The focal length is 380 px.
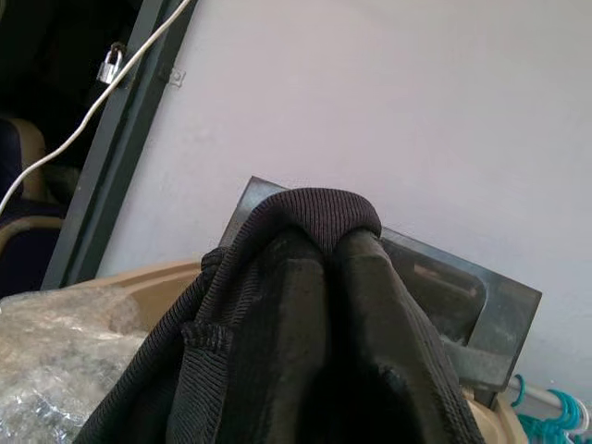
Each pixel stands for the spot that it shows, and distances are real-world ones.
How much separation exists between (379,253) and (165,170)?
2.737ft

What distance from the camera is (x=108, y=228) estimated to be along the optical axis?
2.737 ft

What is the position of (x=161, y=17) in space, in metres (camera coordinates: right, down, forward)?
(-0.290, -0.434, 0.801)

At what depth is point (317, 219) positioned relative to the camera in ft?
0.275

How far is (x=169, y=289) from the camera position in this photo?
17.93 inches

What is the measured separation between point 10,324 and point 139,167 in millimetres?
629

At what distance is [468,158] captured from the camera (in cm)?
66.2

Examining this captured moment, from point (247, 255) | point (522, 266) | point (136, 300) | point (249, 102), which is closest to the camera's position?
point (247, 255)

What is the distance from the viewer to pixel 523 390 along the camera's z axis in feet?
1.518

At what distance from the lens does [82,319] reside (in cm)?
30.0

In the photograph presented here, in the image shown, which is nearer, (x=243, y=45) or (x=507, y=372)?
(x=507, y=372)

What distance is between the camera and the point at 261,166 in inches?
30.50

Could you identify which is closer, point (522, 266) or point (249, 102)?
point (522, 266)

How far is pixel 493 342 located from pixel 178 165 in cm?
68.6

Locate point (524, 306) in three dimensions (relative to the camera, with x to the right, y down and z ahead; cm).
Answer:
(26.3, 10.1, 43.0)

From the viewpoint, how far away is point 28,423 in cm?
20.6

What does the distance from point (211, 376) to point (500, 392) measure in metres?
0.470

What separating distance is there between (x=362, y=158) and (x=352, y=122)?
0.075 metres

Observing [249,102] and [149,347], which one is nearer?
[149,347]

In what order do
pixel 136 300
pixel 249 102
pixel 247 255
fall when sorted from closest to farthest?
pixel 247 255
pixel 136 300
pixel 249 102

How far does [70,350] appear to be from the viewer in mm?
259

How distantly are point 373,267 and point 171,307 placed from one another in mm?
56

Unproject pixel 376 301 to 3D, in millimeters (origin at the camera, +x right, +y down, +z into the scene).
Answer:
(13, 14, 63)
